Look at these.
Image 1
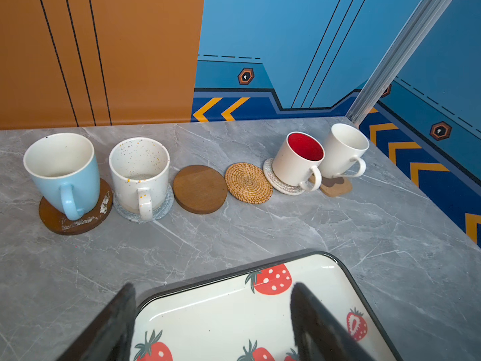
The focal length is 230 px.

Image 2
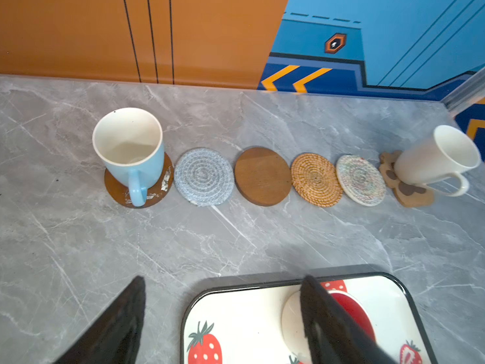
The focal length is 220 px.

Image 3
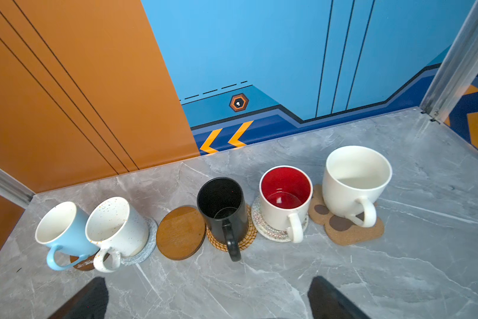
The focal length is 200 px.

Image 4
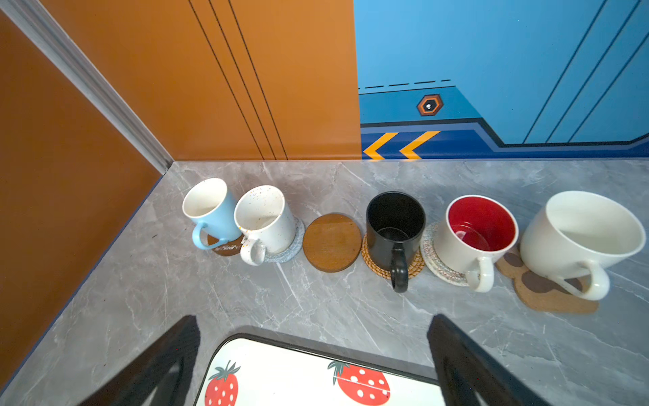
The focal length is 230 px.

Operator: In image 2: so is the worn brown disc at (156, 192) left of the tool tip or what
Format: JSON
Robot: {"answer": true}
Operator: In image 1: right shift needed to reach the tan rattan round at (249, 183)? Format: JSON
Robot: {"answer": true}
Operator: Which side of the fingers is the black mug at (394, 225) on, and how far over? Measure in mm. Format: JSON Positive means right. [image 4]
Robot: {"right_mm": 142}
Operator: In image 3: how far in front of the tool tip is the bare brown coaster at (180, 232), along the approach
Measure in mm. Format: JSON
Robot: {"answer_mm": 263}
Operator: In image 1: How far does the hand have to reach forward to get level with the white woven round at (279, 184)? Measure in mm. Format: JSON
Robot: {"answer_mm": 363}
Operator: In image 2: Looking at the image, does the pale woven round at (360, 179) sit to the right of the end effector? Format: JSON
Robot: {"answer": true}
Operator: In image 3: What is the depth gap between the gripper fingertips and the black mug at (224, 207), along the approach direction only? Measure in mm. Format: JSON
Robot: {"answer_mm": 281}
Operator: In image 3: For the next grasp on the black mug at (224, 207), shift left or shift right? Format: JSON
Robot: {"answer": "right"}
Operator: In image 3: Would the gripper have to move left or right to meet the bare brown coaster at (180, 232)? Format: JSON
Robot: {"answer": "left"}
